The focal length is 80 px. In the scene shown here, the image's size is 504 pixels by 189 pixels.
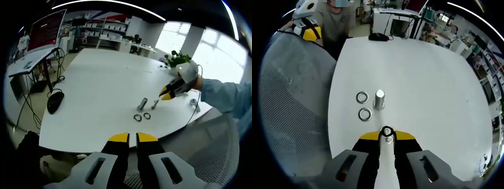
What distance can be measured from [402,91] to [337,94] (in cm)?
20.0

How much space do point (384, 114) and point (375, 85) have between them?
0.303ft

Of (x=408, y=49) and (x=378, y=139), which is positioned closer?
(x=378, y=139)

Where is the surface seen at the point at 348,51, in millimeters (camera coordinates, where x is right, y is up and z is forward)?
(-162, 203, 331)

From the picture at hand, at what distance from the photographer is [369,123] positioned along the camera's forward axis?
0.658ft

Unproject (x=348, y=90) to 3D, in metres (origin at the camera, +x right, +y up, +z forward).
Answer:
(-0.103, 0.015, 0.239)

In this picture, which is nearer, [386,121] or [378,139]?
[378,139]

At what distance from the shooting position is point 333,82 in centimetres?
24.9

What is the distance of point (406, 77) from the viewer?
10.97 inches

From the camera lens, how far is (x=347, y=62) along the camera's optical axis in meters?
0.294

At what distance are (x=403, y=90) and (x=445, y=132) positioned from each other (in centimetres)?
20.7

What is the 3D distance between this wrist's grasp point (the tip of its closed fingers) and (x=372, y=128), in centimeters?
8.2

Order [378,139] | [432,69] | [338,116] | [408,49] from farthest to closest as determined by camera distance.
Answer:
[408,49]
[432,69]
[338,116]
[378,139]

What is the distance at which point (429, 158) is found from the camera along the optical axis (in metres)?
0.044

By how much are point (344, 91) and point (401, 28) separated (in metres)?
2.418

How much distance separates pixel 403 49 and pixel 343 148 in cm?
46.9

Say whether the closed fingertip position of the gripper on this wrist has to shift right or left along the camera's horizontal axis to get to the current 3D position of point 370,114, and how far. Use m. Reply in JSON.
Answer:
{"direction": "left", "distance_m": 0.042}

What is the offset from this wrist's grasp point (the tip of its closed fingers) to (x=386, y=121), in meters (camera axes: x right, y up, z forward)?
(-0.003, -0.013, 0.078)

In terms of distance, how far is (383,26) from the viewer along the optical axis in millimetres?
1645

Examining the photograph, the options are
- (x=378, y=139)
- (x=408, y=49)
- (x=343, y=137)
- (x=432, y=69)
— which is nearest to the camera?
(x=378, y=139)

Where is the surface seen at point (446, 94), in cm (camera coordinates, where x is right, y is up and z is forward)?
(26.0, 0.5, 26.7)

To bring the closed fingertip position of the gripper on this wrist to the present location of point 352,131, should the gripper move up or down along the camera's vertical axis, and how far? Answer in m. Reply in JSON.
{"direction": "down", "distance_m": 0.036}

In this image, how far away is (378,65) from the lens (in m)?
0.294

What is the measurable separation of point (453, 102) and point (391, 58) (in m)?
0.320

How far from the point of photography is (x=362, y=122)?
0.200 meters

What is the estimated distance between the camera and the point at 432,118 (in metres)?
0.217

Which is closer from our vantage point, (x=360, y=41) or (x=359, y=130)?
(x=359, y=130)
